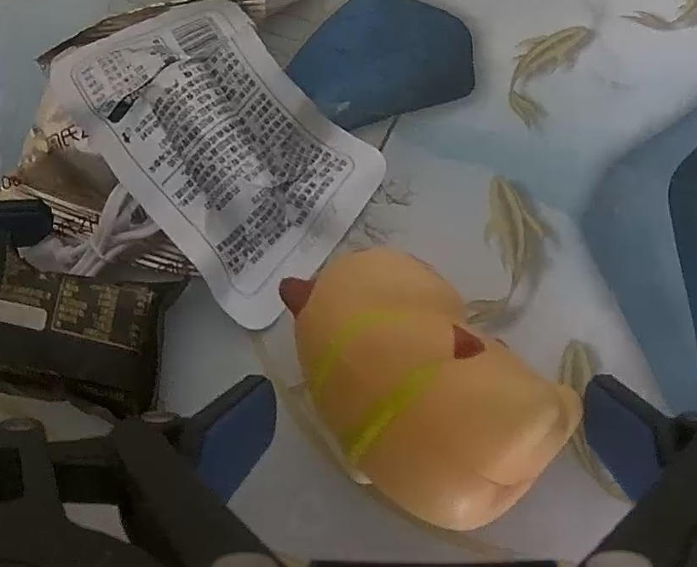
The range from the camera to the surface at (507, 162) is 197 mm.
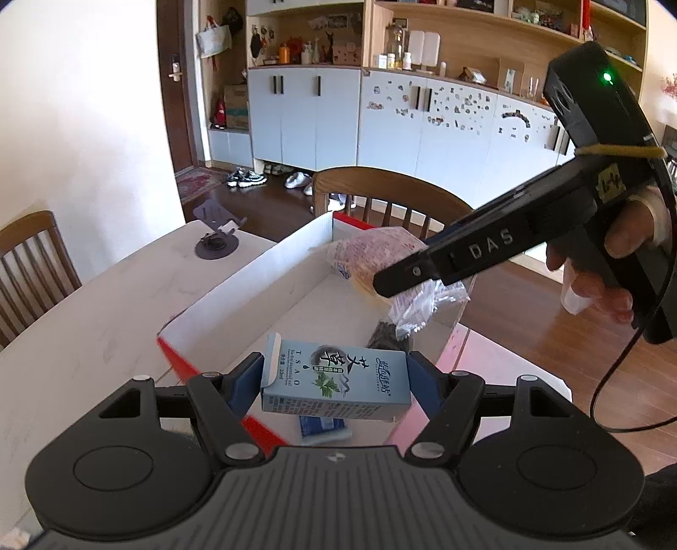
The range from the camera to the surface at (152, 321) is 403 mm.
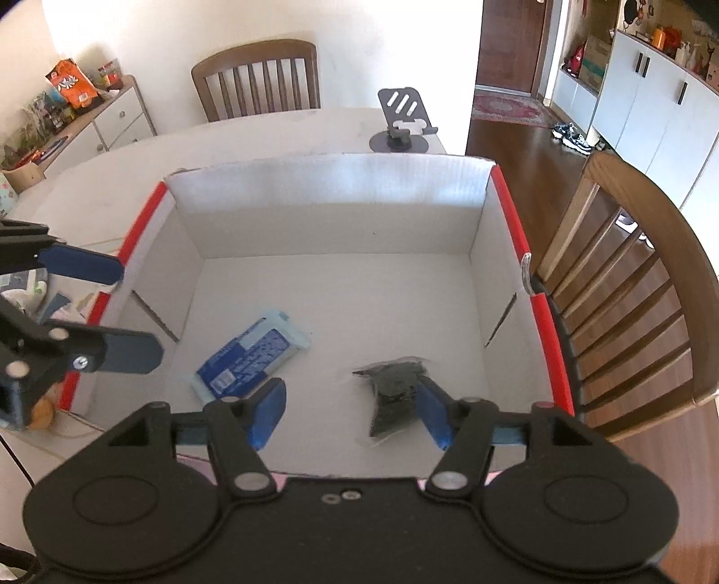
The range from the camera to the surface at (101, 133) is 780 mm.
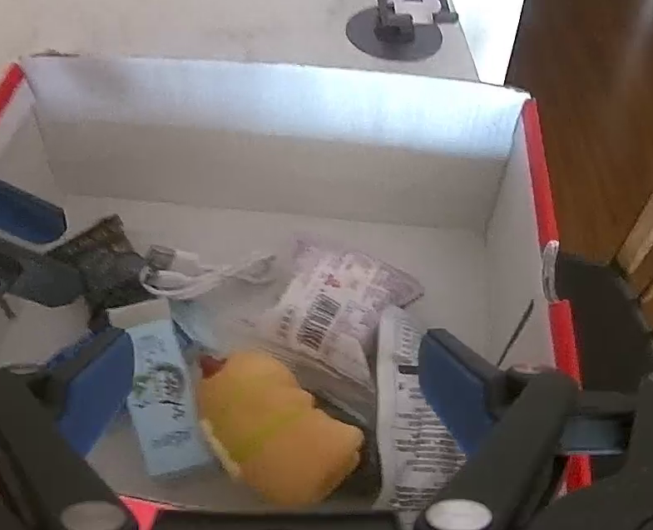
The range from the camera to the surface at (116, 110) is 324 mm.
